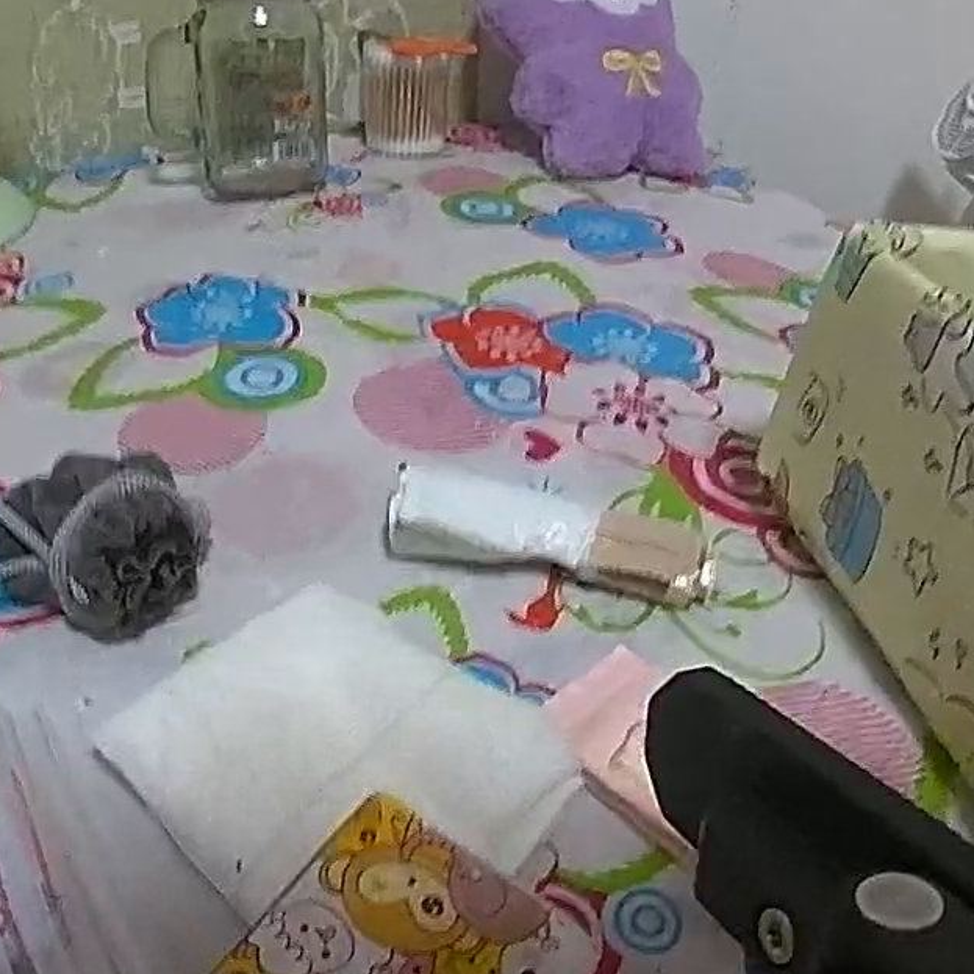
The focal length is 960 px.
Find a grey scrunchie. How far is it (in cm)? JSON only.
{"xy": [110, 543], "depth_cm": 23.7}
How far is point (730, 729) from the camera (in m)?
0.091
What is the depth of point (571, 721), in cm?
22.1
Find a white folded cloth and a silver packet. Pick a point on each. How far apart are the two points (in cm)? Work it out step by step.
White folded cloth: at (336, 734), depth ≈ 19.9 cm
Silver packet: at (496, 529), depth ≈ 26.2 cm
Gap across the image ≈ 6.3 cm
Depth gap = 26.2 − 19.9 = 6.3 cm
Distance = √(gap across the image² + depth gap²) = √(6.3² + 6.3²) = 8.9 cm
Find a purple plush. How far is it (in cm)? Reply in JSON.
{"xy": [583, 47], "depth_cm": 52.2}
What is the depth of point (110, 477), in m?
0.245
